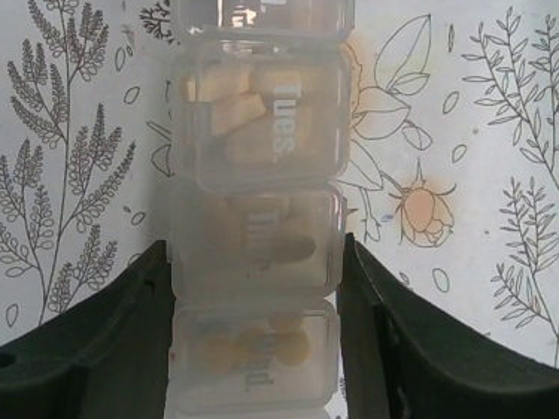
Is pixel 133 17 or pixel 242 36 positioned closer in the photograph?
pixel 242 36

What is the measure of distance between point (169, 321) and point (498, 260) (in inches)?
4.28

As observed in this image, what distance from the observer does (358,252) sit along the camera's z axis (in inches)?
5.19

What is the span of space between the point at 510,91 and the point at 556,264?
5.8cm

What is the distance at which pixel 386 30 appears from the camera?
0.553 ft

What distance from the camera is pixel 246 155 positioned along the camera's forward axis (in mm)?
125

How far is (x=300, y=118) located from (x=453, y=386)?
0.249 feet

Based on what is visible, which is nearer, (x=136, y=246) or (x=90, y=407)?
(x=90, y=407)

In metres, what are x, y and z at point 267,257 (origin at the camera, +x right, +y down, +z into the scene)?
(-0.003, 0.011, 0.134)

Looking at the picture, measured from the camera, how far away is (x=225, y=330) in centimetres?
13.7

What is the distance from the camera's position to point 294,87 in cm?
12.4

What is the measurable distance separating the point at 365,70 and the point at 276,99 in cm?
5.5

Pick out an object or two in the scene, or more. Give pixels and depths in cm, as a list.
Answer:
- pill organizer (261, 136): 12.4 cm

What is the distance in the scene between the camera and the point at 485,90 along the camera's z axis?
176 millimetres

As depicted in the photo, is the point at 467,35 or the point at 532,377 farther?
the point at 467,35

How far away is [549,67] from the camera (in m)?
0.179

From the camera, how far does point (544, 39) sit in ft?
0.581

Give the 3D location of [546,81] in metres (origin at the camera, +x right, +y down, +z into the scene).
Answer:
(0.082, -0.039, 0.179)
